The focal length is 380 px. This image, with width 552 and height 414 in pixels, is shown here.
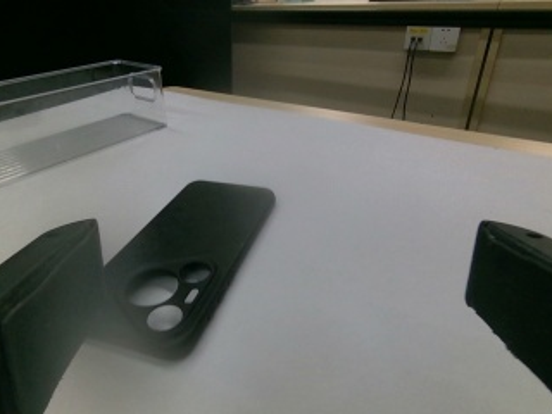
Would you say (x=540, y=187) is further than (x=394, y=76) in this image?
No

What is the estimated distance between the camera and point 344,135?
43.8 centimetres

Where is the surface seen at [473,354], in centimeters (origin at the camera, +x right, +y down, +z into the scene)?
(9.3, 6.9, 18.2)

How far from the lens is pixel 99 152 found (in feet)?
1.333

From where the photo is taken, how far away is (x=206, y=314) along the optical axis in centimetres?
19.7

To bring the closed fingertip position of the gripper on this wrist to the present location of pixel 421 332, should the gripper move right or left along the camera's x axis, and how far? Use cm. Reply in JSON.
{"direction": "right", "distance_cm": 7.3}

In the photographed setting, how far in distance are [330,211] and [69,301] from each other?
0.779 ft

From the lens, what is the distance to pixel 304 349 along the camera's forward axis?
18.5cm

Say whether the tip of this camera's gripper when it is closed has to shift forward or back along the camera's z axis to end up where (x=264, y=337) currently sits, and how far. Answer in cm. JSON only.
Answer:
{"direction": "forward", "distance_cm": 7.8}

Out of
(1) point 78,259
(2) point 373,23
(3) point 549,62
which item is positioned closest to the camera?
(1) point 78,259

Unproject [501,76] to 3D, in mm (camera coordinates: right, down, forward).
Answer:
(779, -453, 1353)

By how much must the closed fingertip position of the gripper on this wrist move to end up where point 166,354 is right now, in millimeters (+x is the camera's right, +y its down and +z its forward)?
(-55, 65, 69)

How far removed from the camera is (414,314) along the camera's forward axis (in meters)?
0.204

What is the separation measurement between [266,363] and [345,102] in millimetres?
1607

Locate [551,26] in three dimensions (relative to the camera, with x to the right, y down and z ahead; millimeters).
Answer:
(835, -550, 1201)

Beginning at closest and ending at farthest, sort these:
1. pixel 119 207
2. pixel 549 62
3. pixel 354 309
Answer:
1. pixel 354 309
2. pixel 119 207
3. pixel 549 62

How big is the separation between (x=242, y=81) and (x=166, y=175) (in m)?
1.658

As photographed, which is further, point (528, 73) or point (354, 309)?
point (528, 73)

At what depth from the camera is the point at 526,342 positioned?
3.08 inches

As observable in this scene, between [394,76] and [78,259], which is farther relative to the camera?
[394,76]

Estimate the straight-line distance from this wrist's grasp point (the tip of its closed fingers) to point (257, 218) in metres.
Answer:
0.159

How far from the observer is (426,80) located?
1460mm

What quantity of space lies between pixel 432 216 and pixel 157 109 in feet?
1.110

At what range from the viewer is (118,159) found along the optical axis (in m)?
0.387

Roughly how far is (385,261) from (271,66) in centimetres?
168.6

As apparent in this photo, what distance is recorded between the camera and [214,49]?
1444 millimetres

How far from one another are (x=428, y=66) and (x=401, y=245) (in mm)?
1388
